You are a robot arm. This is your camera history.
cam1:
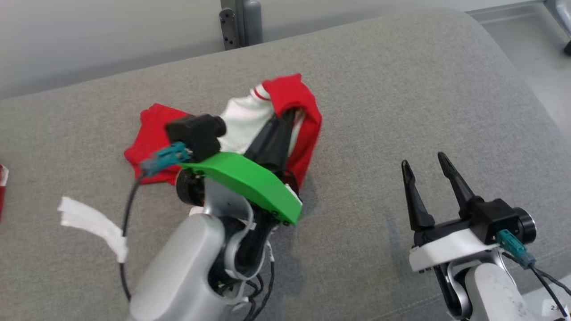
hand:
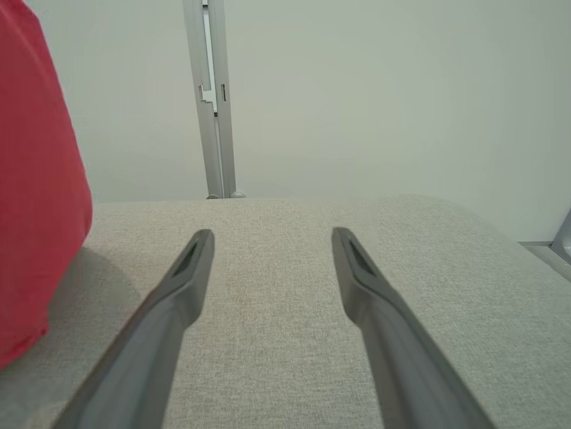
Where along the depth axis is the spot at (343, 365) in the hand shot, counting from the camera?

approximately 21.8 centimeters

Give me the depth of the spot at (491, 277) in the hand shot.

approximately 31.9 centimeters

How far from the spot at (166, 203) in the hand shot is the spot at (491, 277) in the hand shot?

approximately 42.9 centimeters

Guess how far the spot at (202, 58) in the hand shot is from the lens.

approximately 60.8 centimeters

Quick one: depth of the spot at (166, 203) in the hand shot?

approximately 44.3 centimeters

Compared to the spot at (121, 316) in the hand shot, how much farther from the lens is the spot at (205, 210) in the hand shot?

approximately 18.0 centimeters

